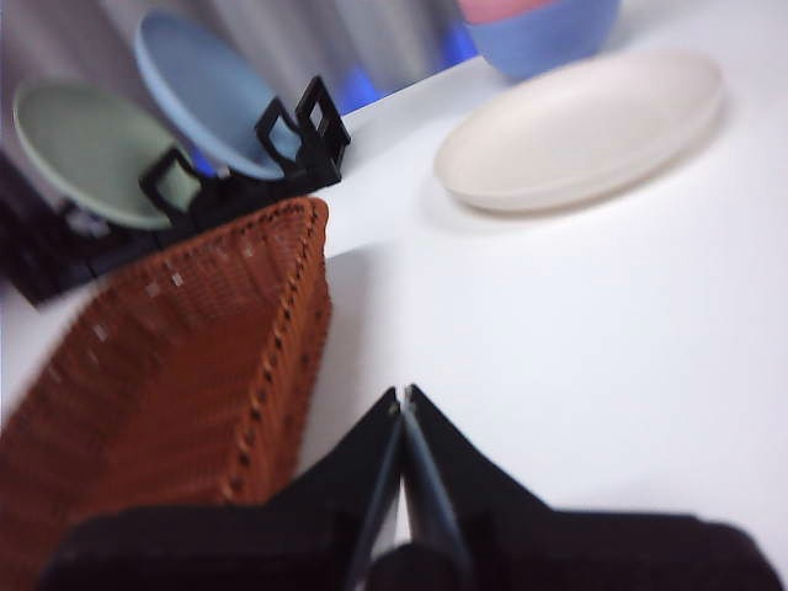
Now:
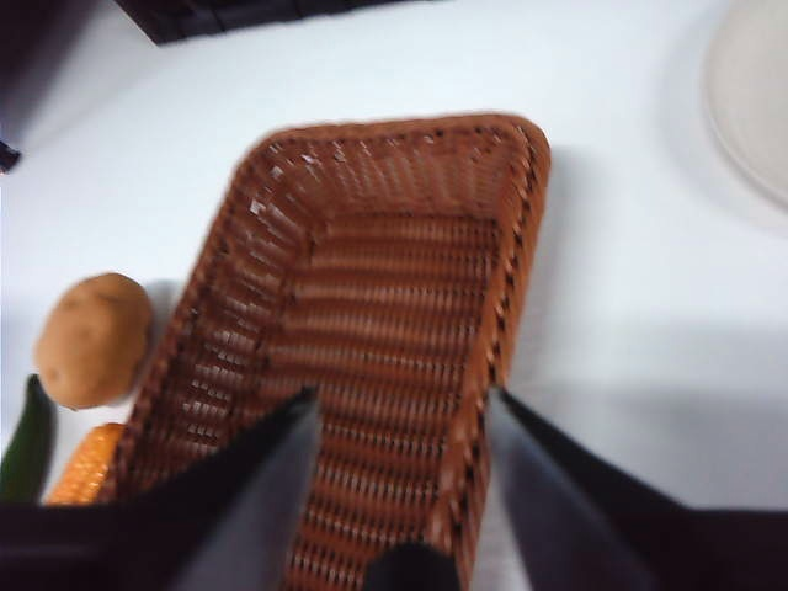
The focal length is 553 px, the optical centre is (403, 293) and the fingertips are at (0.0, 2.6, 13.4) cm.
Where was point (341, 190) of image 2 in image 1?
[181, 310]
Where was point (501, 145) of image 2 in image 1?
[295, 218]
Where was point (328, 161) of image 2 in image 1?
[167, 286]
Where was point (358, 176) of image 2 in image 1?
[195, 291]
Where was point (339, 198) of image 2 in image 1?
[180, 319]
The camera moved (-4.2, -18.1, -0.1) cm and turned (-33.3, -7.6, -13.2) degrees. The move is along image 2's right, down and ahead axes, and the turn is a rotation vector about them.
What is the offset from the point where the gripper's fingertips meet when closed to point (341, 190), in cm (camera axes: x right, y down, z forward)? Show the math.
In image 1: (181, 310)
Lens distortion: small
With the camera's turn undone = (181, 310) rotated by (33.3, 7.6, 13.2) degrees = (273, -91)
Parallax in y = -91 - 190 = -281 px
Pixels from centre = -91 - 293 = -384 px
Depth = (focal length * move down - pixels from centre * move ahead) / parallax = (553 * (-18.1) - (-384) * (-0.1)) / (-281) = (-10009.3 - 38.4) / (-281) = -10047.7 / (-281) = 35.8 cm
Right of the camera = (x - centre x) * depth / focal length = (341 - 403) * 35.8 / 553 = -4.0 cm
Down from the camera = (y - centre y) * depth / focal length = (190 - 293) * 35.8 / 553 = -6.7 cm
From the fingertips = (right, down, depth) - fingertips = (-4.0, -6.7, 35.8) - (0.0, 2.6, 13.4) = (-4.0, -9.3, 22.4) cm
Would the fingertips close on that exact spot? no
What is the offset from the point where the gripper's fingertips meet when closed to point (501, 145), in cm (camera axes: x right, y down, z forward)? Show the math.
In image 1: (295, 218)
Lens distortion: small
With the camera's turn undone = (295, 218) rotated by (33.3, 7.6, 13.2) degrees = (420, -204)
Parallax in y = -204 - 145 = -349 px
Pixels from centre = -204 - 293 = -497 px
Depth = (focal length * move down - pixels from centre * move ahead) / parallax = (553 * (-18.1) - (-497) * (-0.1)) / (-349) = (-10009.3 - 49.7) / (-349) = -10059 / (-349) = 28.8 cm
Right of the camera = (x - centre x) * depth / focal length = (501 - 403) * 28.8 / 553 = 5.1 cm
Down from the camera = (y - centre y) * depth / focal length = (145 - 293) * 28.8 / 553 = -7.7 cm
From the fingertips = (right, down, depth) - fingertips = (5.1, -7.7, 28.8) - (0.0, 2.6, 13.4) = (5.1, -10.3, 15.4) cm
Would the fingertips close on that exact spot? no
